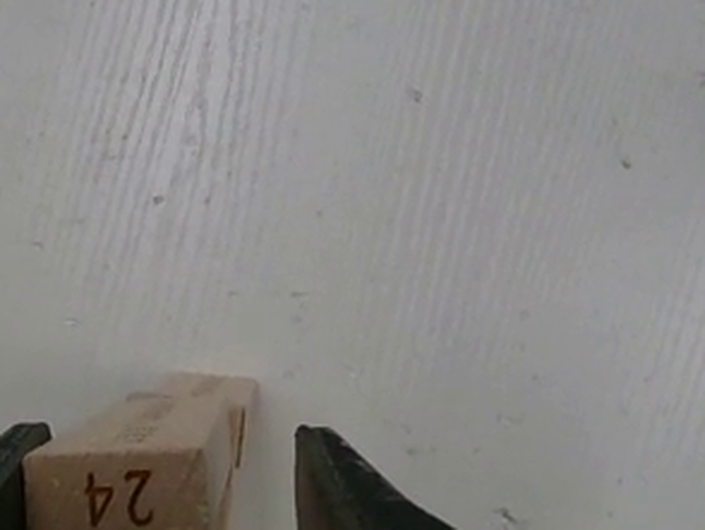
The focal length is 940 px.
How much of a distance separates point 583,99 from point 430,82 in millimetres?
44

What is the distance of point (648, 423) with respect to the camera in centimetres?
28.7

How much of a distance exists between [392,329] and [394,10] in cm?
9.3

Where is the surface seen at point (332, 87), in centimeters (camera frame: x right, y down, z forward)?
(-0.7, -5.2, 28.4)

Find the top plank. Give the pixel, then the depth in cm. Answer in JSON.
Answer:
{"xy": [125, 500], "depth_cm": 11.8}

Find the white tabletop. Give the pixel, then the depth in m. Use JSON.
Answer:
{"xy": [389, 44], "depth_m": 0.286}

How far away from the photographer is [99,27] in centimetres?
28.0

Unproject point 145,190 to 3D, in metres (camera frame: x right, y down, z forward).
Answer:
(-0.062, -0.022, 0.279)

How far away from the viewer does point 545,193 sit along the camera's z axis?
0.288 meters

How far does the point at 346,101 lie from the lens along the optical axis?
0.284 meters

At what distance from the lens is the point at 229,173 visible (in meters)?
0.281

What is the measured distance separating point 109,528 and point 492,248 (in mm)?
187

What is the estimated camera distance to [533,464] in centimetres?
28.4

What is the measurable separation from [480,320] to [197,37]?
0.118 m

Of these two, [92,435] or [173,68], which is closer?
[92,435]

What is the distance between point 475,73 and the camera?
288 mm

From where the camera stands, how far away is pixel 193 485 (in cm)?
12.0
